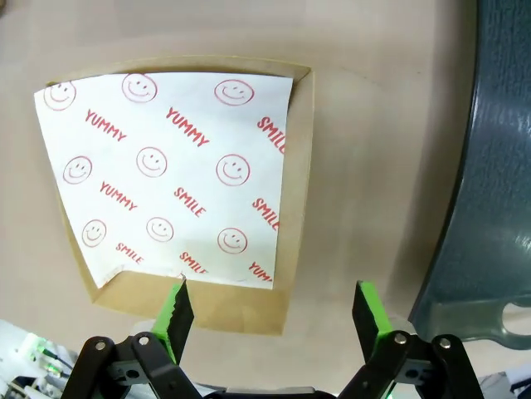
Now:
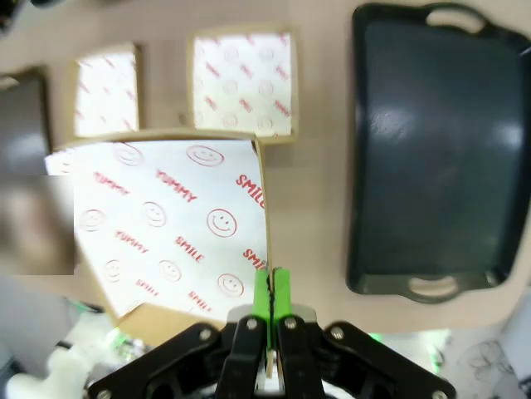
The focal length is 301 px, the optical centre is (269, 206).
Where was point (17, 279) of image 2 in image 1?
out of view
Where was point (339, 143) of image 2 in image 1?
out of view
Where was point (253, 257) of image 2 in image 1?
moved
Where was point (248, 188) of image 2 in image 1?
moved
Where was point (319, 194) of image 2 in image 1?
[370, 103]
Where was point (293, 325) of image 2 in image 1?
on the gripper
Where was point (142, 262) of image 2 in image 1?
moved
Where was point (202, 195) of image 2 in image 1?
moved
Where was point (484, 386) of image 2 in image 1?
hidden
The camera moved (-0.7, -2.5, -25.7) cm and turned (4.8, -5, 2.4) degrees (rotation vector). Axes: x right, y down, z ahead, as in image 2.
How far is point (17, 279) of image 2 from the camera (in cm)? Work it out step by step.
In image 1: out of view, so can't triangulate
Depth ≈ 58.2 cm
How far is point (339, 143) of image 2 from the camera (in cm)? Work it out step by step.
In image 1: out of view, so can't triangulate
Depth ≈ 36.0 cm
